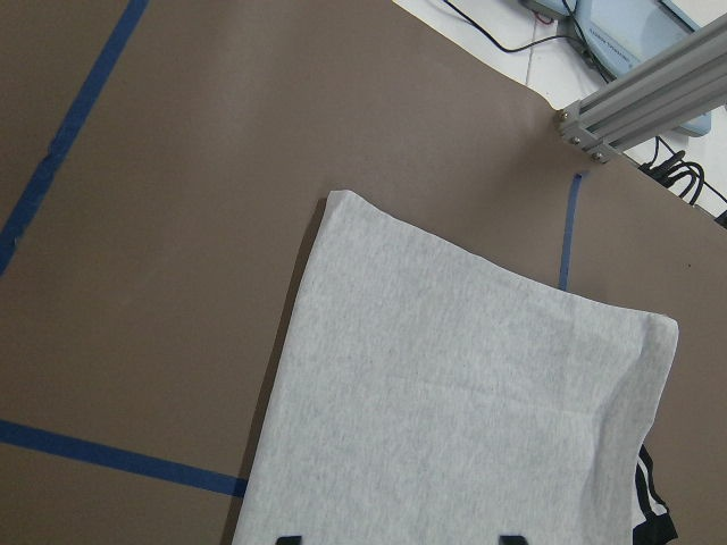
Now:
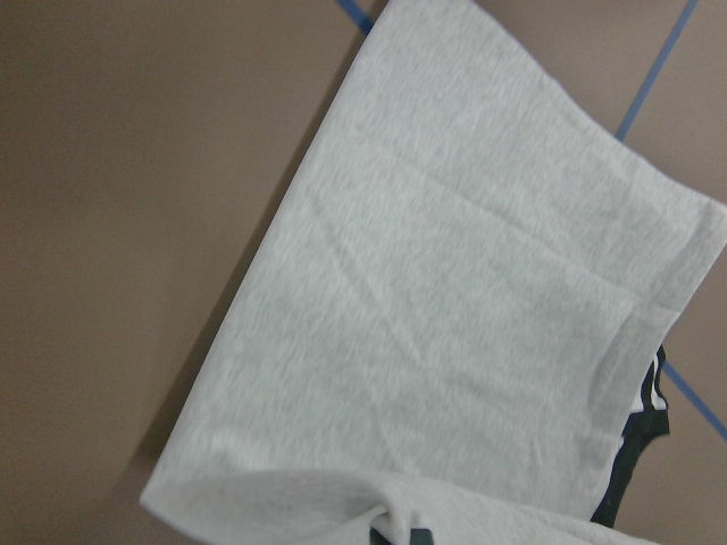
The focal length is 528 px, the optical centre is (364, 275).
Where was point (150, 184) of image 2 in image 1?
out of view
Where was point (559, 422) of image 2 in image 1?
out of view
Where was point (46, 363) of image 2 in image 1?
out of view
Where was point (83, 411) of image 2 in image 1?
out of view
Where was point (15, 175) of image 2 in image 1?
out of view
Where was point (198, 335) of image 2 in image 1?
out of view
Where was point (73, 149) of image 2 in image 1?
out of view
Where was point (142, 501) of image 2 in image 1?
out of view
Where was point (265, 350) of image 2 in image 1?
out of view
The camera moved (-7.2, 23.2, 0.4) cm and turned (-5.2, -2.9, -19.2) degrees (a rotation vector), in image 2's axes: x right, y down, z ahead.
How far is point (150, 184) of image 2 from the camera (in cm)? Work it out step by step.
Same point in image 1: out of view, so can't triangulate
Estimated depth ≈ 27.1 cm
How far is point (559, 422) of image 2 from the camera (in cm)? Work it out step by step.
Same point in image 1: out of view, so can't triangulate
Estimated depth ≈ 40.4 cm
